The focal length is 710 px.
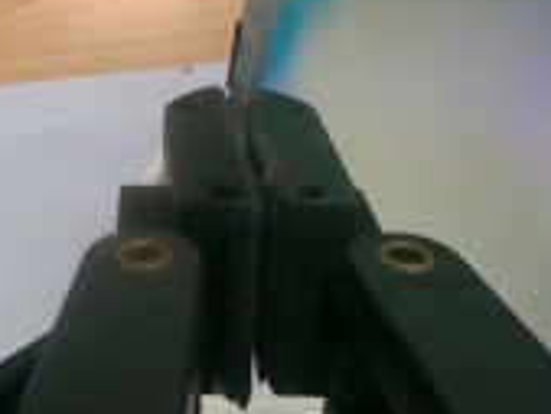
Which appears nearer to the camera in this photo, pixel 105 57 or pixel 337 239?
pixel 337 239

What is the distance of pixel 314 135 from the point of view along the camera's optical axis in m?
0.11

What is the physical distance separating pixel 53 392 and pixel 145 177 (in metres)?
0.19

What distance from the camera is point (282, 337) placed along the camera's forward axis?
8.8 centimetres

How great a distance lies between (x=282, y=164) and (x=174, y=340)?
0.04 meters

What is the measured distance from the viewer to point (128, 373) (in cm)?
6.2

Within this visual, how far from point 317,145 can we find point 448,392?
0.160 feet

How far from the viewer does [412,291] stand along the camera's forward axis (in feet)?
0.25

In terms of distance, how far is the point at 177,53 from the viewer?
0.999 ft

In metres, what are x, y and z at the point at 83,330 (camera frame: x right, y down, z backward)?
(-0.019, 0.012, -0.067)

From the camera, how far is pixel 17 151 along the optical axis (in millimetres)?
242

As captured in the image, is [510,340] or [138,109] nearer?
[510,340]

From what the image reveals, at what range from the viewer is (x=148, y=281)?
0.248 ft

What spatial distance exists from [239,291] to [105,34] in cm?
23.8

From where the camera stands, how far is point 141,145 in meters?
0.26

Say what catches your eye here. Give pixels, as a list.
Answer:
- phone case [506,50]

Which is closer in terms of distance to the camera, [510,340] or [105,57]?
[510,340]

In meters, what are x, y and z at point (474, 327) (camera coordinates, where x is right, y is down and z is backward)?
(0.019, 0.012, -0.071)
